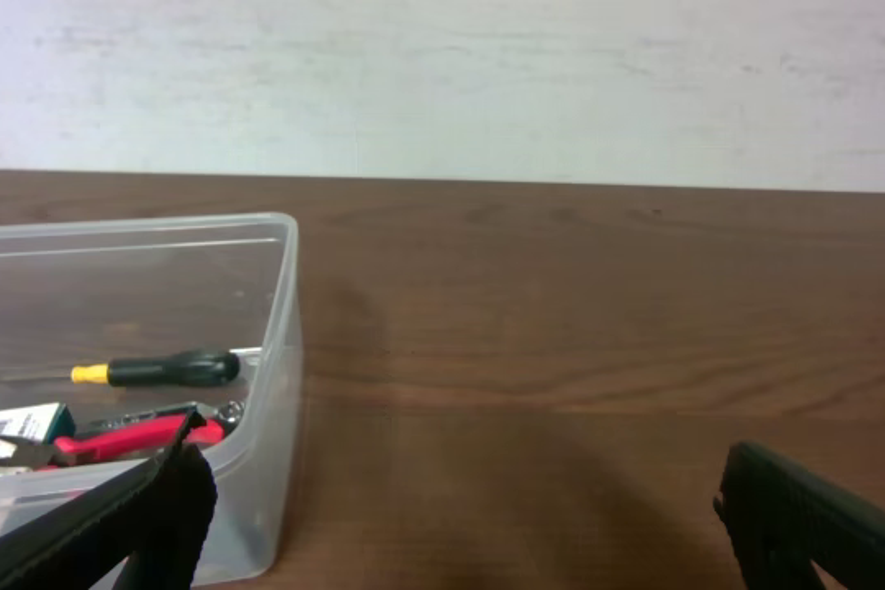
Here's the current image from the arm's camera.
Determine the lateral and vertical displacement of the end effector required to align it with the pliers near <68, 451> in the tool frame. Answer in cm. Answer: 18.6 to the left / 10.0 down
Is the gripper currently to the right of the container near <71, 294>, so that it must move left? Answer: yes
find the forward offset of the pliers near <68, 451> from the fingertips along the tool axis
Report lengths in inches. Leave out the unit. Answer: 4.8
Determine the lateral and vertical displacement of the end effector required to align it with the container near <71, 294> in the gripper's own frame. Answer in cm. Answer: 24.0 to the left / 6.3 down
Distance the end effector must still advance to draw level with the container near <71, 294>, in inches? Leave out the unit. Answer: 8.6
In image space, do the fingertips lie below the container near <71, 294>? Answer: yes
